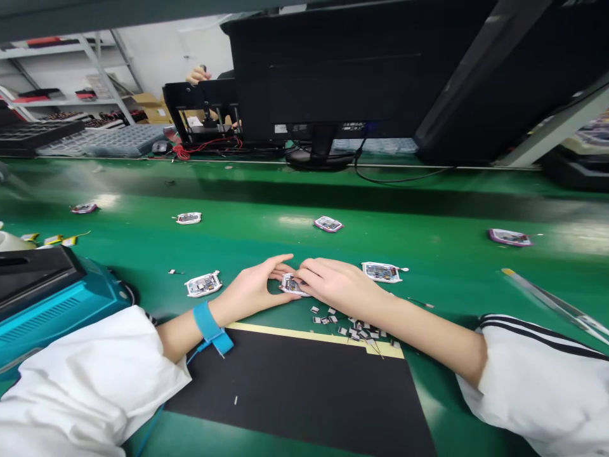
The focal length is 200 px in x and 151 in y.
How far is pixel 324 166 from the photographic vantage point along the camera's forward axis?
0.639m

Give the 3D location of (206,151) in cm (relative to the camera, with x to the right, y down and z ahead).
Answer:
(-31.0, -33.0, 58.0)

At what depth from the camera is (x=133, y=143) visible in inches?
22.61

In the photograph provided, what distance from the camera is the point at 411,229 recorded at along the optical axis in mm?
440

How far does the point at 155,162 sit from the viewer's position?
22.60 inches

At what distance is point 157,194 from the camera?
0.639m

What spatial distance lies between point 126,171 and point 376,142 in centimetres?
84.9

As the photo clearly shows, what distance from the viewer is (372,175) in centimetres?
63.0

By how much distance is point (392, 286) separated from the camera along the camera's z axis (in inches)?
12.67

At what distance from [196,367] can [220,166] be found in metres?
0.621

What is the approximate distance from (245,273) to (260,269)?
0.067 feet

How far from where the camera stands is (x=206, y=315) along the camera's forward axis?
204 mm

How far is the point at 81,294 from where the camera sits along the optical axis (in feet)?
0.526

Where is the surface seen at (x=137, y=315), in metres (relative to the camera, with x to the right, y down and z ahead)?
(-0.180, 0.127, 0.173)

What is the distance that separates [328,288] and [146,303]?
254 mm

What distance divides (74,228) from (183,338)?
16.53 inches

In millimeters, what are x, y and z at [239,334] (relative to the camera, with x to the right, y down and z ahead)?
(-79, 173, 225)
